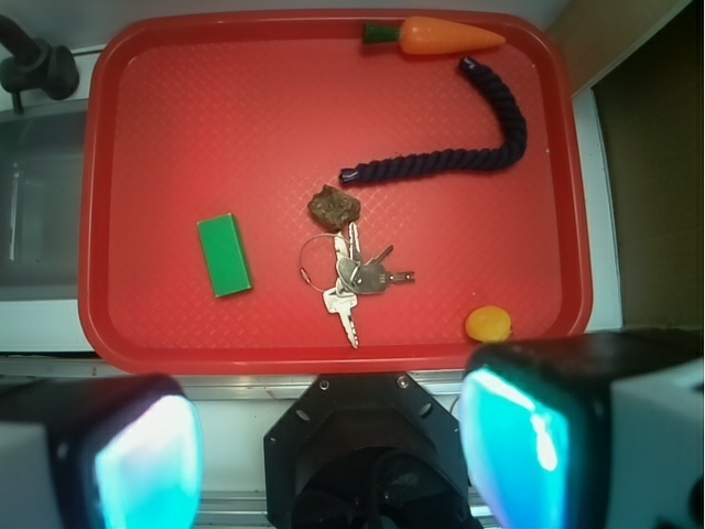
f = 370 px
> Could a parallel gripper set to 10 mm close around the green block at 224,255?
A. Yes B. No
B
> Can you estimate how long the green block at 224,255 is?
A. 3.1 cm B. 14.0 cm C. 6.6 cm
C
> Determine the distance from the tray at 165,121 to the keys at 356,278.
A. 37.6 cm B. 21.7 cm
B
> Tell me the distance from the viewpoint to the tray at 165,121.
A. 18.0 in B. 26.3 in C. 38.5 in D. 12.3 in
D
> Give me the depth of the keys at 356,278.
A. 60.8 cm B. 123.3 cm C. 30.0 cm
C
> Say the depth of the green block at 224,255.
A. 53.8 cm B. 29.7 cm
B
